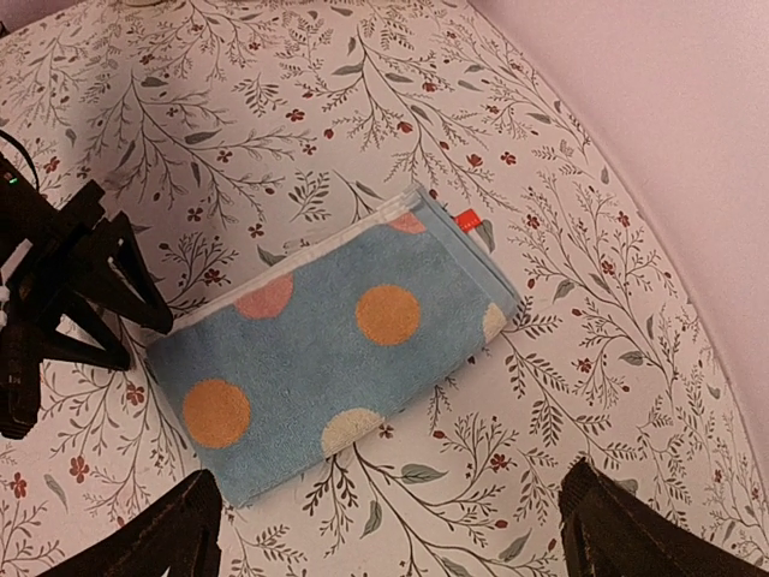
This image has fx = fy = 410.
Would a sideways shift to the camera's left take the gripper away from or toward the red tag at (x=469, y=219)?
away from

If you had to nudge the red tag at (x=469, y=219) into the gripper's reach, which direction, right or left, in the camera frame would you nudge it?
left

